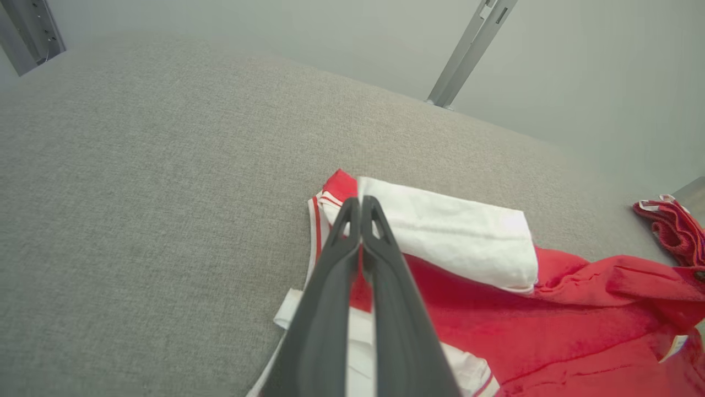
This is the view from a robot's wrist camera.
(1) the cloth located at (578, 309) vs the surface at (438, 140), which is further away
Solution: The surface at (438, 140).
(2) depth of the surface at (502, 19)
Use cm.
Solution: 59.8 centimeters.
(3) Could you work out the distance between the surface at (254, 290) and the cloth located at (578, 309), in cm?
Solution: 29.2 centimeters.
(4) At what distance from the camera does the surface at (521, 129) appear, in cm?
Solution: 81.4 centimeters.
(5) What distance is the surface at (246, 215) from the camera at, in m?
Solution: 0.208 meters.
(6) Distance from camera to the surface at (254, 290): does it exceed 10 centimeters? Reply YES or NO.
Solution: YES.
